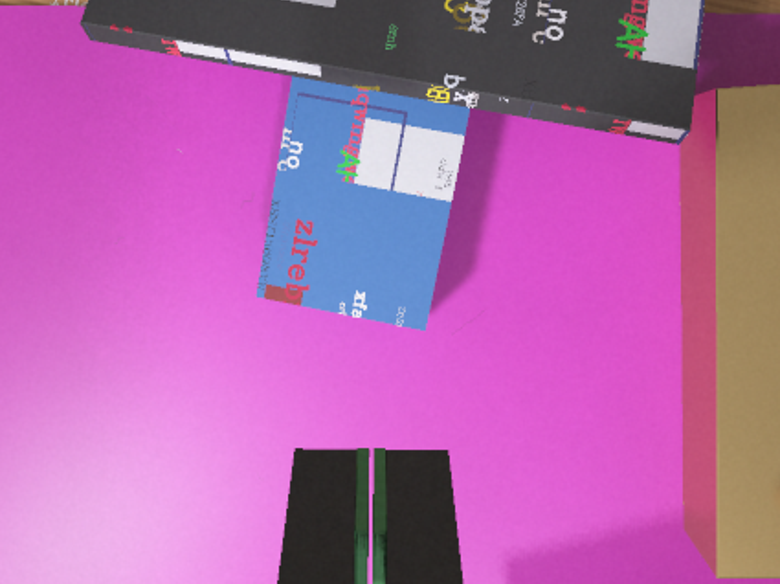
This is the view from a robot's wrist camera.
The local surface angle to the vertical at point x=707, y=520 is 0°.
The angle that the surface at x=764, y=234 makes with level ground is 0°.
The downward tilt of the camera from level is 81°.
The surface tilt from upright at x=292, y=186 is 90°.
